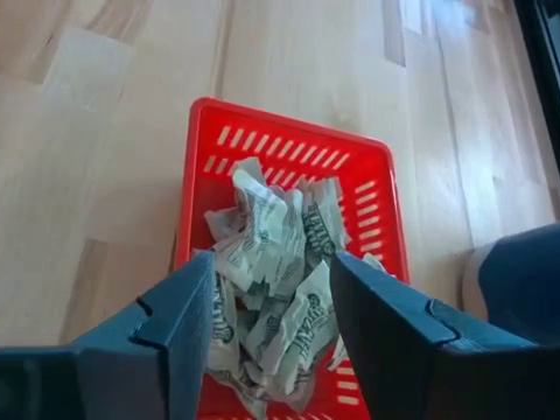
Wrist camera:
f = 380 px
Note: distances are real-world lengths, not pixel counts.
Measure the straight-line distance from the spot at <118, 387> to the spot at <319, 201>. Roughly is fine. Straight-line distance, the spot at <118, 387> to the spot at <319, 201>: 17 cm.
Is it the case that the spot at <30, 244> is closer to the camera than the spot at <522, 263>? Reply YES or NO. YES
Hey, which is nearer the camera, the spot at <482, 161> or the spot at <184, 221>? The nearer to the camera, of the spot at <482, 161> and the spot at <184, 221>, is the spot at <184, 221>.
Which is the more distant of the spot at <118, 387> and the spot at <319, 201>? Out of the spot at <118, 387> and the spot at <319, 201>, the one further from the camera is the spot at <319, 201>.
